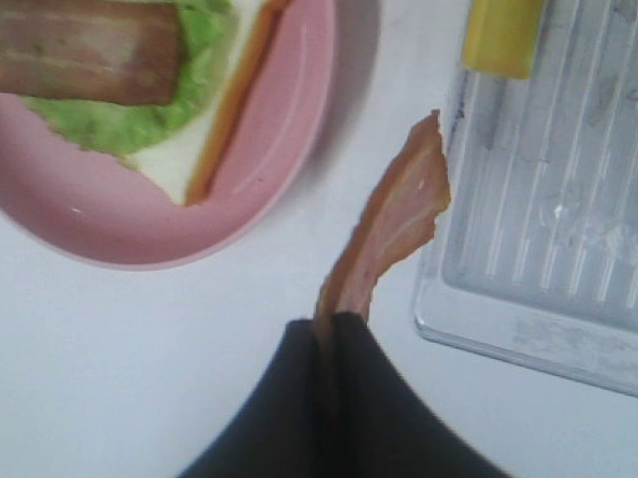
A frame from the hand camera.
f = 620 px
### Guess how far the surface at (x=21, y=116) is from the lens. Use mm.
308 mm

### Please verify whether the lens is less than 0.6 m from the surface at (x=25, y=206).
Yep

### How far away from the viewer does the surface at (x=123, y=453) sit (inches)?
13.6 in

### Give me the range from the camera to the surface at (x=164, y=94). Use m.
0.256 m

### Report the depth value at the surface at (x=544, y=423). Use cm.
28.0 cm

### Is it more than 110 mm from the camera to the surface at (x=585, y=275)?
Yep

